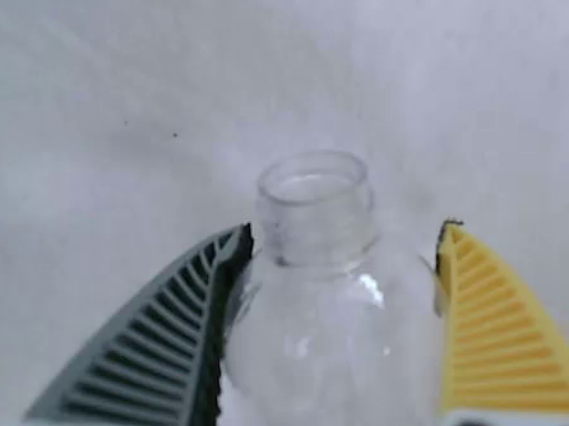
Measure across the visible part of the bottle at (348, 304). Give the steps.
Actual size: about 4.0 cm
Endpoints: (230, 304), (444, 304)
Size in the image = 444 - 230 = 214 px
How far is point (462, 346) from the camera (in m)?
0.10
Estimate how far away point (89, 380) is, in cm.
8.6
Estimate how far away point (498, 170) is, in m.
0.15
